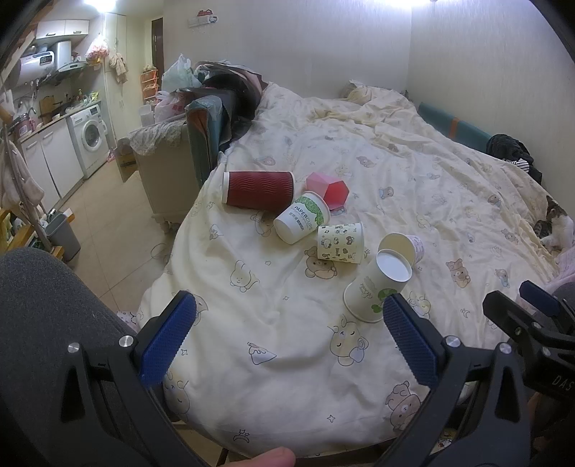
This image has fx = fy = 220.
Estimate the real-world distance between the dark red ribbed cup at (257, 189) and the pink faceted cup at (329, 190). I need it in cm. about 15.3 cm
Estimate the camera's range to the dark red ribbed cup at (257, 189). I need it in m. about 0.385 m
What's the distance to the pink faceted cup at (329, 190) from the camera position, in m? about 0.448 m
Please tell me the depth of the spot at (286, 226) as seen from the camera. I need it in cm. about 35.7 cm
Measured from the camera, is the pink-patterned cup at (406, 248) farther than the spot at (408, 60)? no
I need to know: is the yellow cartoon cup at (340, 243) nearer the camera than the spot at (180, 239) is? yes
